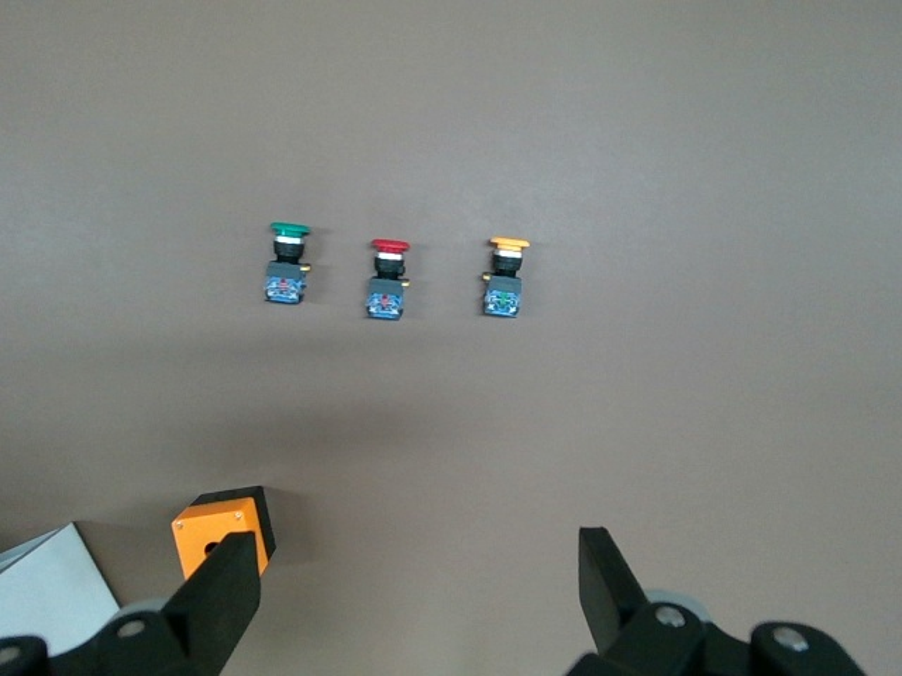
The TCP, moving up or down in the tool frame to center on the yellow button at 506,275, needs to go 80 millimetres up.
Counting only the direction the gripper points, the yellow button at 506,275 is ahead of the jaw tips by 401 millimetres.
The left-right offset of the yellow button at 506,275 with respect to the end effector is 68 millimetres right.
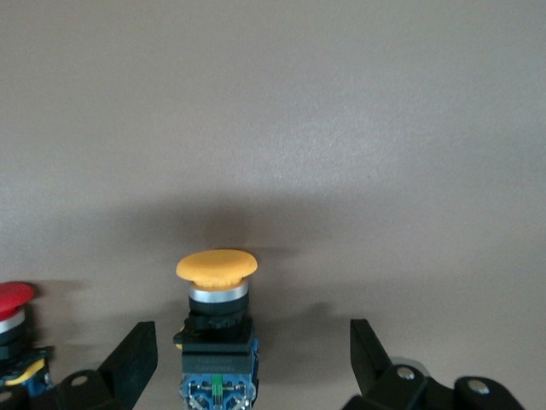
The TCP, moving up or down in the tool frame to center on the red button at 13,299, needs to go 13 millimetres up.
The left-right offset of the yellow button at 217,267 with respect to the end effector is 16 millimetres left.
